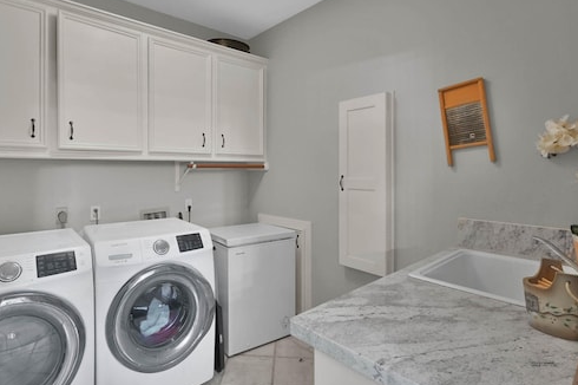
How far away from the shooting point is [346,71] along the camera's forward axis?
230 cm

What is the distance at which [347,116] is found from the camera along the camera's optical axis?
2.28 metres

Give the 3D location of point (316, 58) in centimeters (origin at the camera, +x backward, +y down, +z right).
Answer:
(-248, -107, 21)

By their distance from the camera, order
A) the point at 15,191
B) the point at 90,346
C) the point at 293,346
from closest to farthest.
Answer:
the point at 90,346, the point at 15,191, the point at 293,346

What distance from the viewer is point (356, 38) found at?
222 centimetres

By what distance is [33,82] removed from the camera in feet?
5.57

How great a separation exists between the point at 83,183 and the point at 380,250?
2.12 m

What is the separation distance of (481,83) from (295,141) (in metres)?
1.40

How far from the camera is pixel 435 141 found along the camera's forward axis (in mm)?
1897

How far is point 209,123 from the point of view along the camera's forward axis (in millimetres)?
2546

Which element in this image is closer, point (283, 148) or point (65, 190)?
point (65, 190)

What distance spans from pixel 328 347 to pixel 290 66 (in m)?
2.36

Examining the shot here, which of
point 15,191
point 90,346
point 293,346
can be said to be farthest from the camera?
point 293,346

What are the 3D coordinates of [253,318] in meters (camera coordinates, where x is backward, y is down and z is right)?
(-2.45, 0.93, -0.28)

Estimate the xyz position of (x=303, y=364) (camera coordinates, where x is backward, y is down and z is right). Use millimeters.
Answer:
(-2336, 1189, 87)

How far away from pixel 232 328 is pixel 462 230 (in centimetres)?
163

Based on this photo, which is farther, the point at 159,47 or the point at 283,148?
the point at 283,148

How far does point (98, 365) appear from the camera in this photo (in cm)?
161

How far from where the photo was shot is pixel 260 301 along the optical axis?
2.48 metres

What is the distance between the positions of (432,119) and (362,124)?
0.44 m

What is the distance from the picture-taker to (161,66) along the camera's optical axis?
7.24 ft

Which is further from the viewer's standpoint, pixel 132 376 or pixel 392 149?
pixel 392 149

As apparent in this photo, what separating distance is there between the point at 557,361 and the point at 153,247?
5.50 ft
